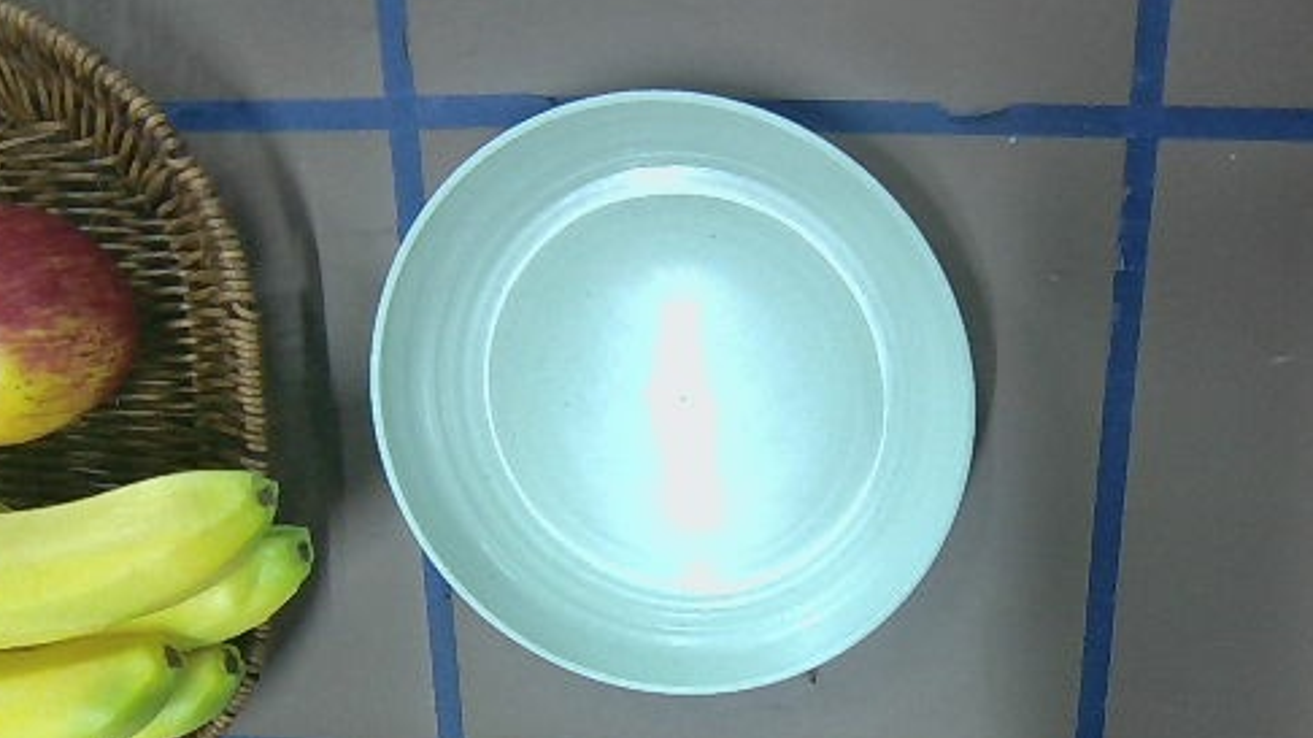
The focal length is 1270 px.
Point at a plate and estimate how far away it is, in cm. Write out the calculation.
Location: (676, 371)
Endpoints: (371, 393), (973, 393)
Size in pixels = 973 - 371 = 602 px
Physical size ≈ 19.5 cm
Depth = focal length · physical size / size in pixels = 1270 · 19.5 / 602 = 41.1 cm
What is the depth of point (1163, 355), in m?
0.416
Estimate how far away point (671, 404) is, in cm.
42.8
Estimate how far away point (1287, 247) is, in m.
0.403
